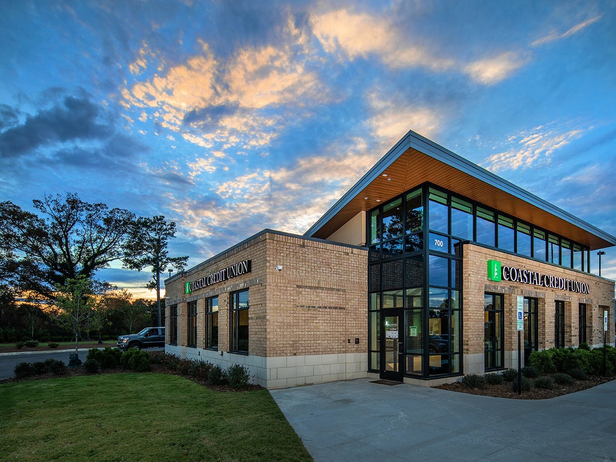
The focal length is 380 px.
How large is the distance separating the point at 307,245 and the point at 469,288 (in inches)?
225

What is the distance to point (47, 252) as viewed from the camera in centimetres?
3731

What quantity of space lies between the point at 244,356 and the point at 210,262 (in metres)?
5.88

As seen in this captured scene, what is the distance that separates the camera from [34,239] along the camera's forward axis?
36.2m

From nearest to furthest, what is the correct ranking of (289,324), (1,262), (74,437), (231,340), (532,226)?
(74,437)
(289,324)
(231,340)
(532,226)
(1,262)

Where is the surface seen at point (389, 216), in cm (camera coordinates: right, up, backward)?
(303, 55, -1416)

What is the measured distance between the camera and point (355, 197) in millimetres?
13657

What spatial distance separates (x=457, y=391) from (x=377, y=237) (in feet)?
19.6

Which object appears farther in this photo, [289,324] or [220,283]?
[220,283]

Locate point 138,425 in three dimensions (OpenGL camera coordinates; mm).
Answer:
(-3138, -3615, -7226)

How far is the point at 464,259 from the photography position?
1307 cm

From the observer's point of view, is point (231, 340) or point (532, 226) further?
point (532, 226)

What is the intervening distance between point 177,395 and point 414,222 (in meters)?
8.84

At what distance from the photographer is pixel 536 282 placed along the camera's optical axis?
1616cm

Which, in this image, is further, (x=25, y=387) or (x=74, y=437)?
(x=25, y=387)

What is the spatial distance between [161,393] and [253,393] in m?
2.52

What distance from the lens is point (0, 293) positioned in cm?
3790

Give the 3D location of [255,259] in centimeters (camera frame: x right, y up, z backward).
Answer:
(-168, -92, -1250)

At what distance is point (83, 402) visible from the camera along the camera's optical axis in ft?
31.4

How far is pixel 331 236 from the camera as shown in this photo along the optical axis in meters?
19.1

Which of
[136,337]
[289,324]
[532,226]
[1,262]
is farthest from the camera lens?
[1,262]

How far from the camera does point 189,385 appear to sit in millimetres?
11646

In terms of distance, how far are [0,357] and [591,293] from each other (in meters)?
34.8
